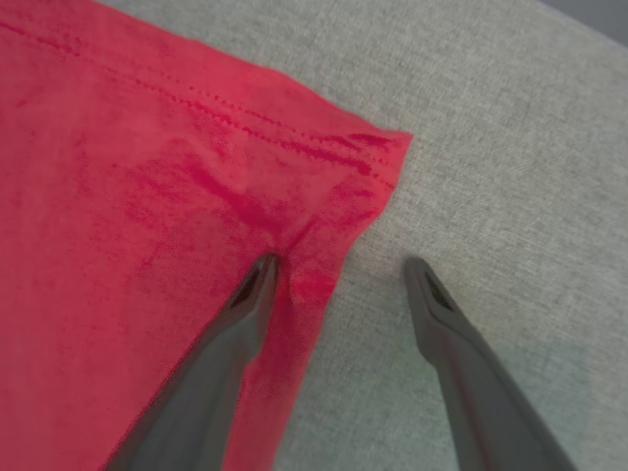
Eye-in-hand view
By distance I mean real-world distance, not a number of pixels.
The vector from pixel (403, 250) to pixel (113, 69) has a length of 10.8 centimeters.
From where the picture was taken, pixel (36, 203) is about 10.0 centimeters away.
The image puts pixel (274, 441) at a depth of 10.8 centimeters.
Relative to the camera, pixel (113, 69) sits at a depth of 9.9 centimeters.
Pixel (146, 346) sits 10.3 centimeters from the camera.
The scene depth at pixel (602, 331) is 10.4 centimeters.
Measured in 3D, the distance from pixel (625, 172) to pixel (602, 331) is 5.6 centimeters.
